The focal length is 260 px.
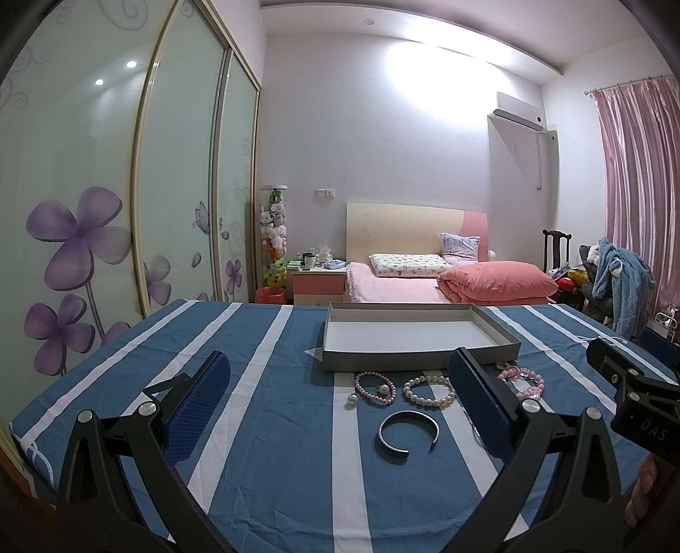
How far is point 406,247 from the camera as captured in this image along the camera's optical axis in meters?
2.425

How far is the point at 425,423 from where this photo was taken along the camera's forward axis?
253 millimetres

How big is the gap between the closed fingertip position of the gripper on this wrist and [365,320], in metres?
0.415

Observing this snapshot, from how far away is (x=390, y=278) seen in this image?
2030 millimetres

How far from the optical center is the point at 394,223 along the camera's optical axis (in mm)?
2390

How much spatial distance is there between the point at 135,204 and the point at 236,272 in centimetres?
128.3

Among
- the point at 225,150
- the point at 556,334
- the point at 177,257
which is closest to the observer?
the point at 556,334

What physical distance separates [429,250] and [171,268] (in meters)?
2.168

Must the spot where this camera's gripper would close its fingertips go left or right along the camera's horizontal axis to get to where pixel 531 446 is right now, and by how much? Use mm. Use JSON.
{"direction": "right", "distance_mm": 51}

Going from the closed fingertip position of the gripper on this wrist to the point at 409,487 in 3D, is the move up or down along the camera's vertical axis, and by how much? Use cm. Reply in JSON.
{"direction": "down", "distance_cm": 15.2}

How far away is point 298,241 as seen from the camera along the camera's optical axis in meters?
2.464

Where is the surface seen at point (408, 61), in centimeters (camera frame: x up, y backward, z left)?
(232.0, -206.3, -74.7)

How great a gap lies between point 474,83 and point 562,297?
2.517 meters

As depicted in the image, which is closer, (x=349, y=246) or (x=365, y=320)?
(x=365, y=320)

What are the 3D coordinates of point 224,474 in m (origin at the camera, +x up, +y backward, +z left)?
(-0.182, -0.173, 0.106)

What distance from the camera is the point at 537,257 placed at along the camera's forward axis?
2.577 meters

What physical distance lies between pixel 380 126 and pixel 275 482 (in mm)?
2682

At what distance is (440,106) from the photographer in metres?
2.194

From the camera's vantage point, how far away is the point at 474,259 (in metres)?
2.313

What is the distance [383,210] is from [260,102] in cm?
167.7

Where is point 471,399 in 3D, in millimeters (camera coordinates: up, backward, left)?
(-46, -82, -50)

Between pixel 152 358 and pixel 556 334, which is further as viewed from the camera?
pixel 556 334

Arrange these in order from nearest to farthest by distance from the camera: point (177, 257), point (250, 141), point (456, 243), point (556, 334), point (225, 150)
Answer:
point (556, 334), point (177, 257), point (225, 150), point (250, 141), point (456, 243)

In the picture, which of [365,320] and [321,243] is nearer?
[365,320]

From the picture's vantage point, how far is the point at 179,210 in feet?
3.745

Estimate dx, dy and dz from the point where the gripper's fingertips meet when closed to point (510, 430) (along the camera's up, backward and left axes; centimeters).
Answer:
(-1.1, 7.5, -5.1)

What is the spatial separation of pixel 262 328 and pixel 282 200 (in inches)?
76.92
